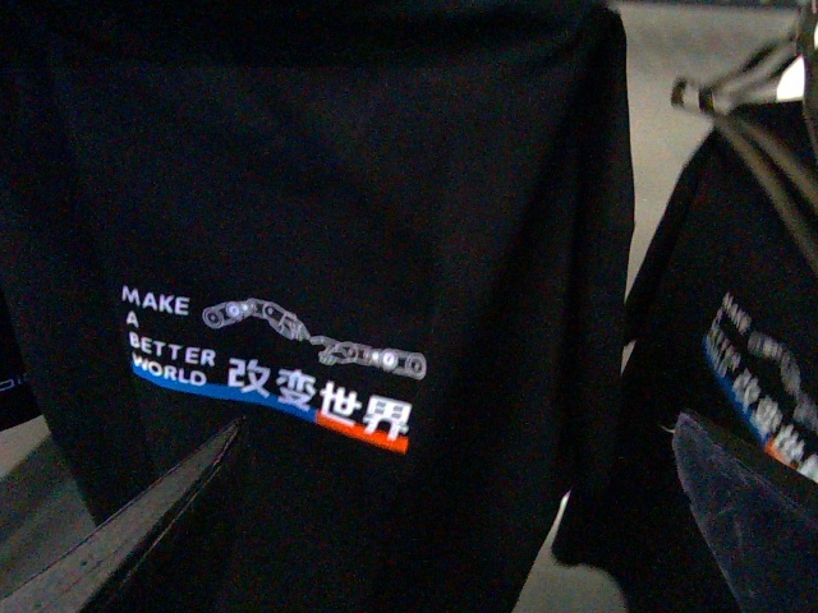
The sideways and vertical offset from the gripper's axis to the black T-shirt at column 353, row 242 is 3.9 centimeters to the left and 3.6 centimeters down.
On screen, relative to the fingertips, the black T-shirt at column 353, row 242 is higher.
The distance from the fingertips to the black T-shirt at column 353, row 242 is 19.2 centimeters.
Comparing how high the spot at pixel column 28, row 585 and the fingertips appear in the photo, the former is lower.
